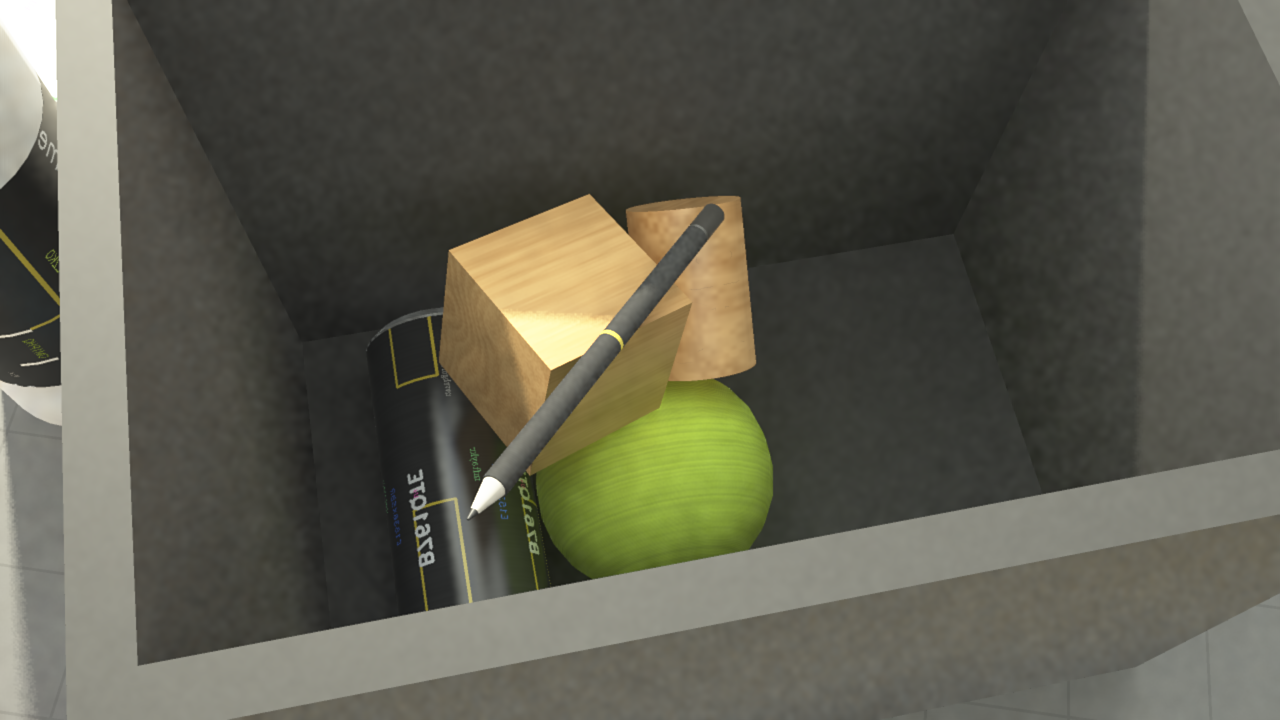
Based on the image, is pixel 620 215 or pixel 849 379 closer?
pixel 620 215

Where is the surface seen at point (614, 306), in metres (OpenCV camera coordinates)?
(-0.007, -0.016, 0.371)

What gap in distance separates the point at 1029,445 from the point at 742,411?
0.134 meters

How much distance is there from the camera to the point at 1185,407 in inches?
14.84

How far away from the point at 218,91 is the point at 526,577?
0.599 feet

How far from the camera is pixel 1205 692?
467 millimetres

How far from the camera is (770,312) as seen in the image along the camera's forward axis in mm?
523

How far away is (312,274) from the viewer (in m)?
0.466

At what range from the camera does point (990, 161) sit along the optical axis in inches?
19.22

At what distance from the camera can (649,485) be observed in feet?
1.336

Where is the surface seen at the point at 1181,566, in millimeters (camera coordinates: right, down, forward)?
(126, 48, 296)

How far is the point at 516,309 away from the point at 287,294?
14.8 cm

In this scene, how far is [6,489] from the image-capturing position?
488mm

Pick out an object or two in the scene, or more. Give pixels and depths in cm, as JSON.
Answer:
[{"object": "cube", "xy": [550, 320], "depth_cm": 36.3}]

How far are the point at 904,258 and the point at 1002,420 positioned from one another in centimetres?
8.0

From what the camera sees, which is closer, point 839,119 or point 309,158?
point 309,158

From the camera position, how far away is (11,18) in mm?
545

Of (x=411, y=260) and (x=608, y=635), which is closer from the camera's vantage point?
(x=608, y=635)
